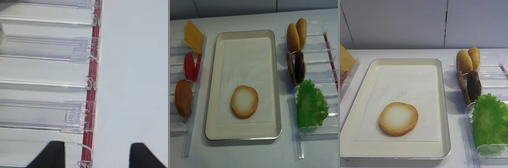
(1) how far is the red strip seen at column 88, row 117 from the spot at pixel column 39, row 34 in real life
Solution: 151 mm
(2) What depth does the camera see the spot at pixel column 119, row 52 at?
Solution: 402 mm
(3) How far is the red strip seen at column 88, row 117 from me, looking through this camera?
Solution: 337 mm
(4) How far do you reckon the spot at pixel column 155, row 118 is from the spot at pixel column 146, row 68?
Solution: 76 mm
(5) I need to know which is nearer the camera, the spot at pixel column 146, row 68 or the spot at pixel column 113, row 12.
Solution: the spot at pixel column 146, row 68
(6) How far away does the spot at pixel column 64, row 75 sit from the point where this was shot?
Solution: 377 mm
